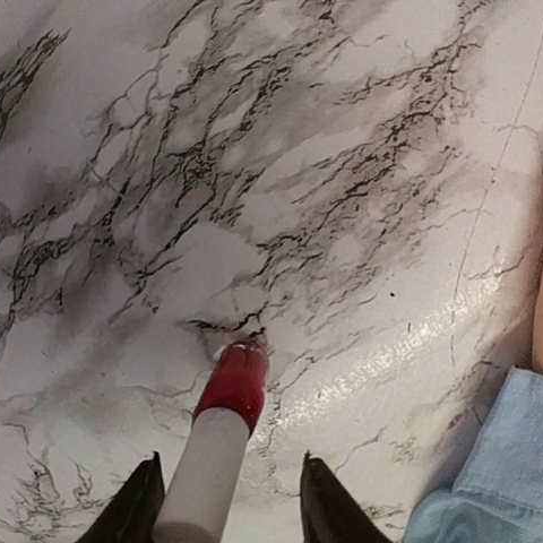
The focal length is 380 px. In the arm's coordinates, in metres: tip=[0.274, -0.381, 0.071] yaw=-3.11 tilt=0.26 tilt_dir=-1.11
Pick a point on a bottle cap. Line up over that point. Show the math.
Bottle cap: at (200, 481)
Spot straight below the gripper: (248, 382)
Gap right in the image ≈ -0.006 m
Gap up in the image ≈ 0.010 m (measured parallel to the ground, though from here the point appears below the landing spot)
Image right, in the arm's axes = (cos(yaw), sin(yaw)) = (cos(-3.11), sin(-3.11)) = (-1.000, -0.032)
Image up, in the arm's axes = (-sin(yaw), cos(yaw)) = (0.032, -1.000)
Move = gap right · image right + gap up · image up = -0.006 · (-1.000, -0.032) + 0.010 · (0.032, -1.000) = (0.006, -0.010) m
New position = tip + move = (0.274, -0.381) + (0.006, -0.010) = (0.280, -0.391) m
Length of the move = √(0.006² + (-0.010)²) = 0.012 m
Lined up before moving (within 0.02 m)? 0.012 < 0.02, so yes
